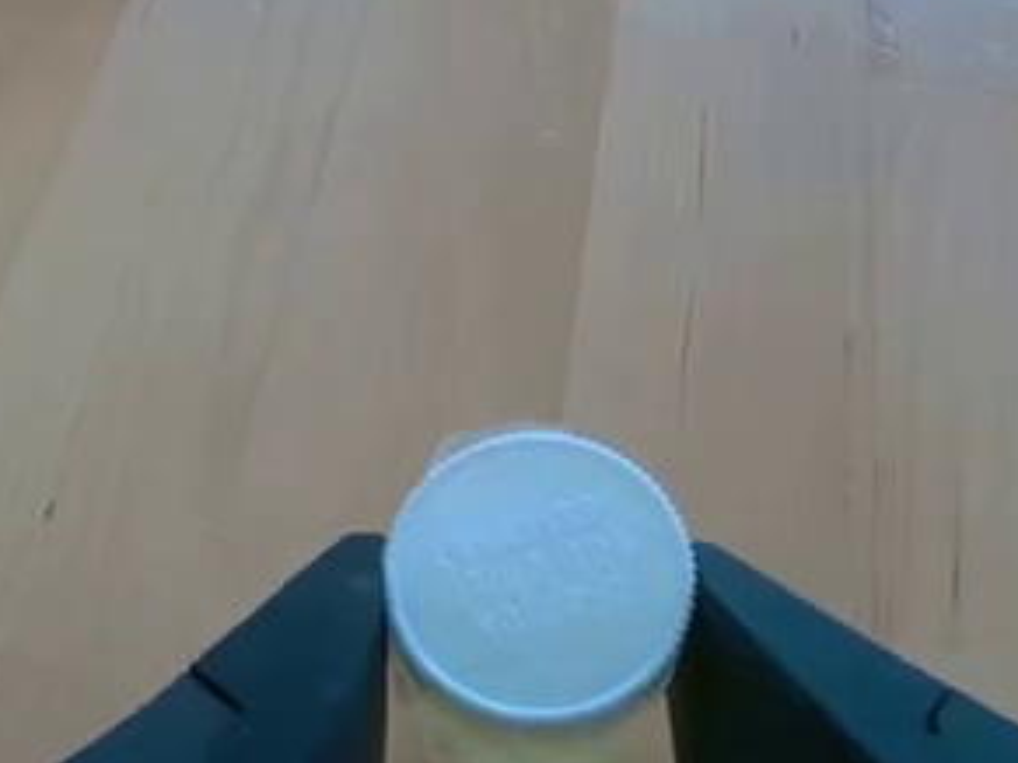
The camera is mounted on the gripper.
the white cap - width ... 2.5 centimeters
